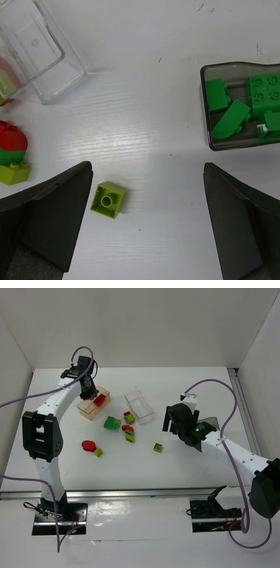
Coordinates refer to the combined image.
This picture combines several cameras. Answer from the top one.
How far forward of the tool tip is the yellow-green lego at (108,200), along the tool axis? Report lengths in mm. 38mm
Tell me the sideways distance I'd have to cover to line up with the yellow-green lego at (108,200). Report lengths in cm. left by 5.1cm
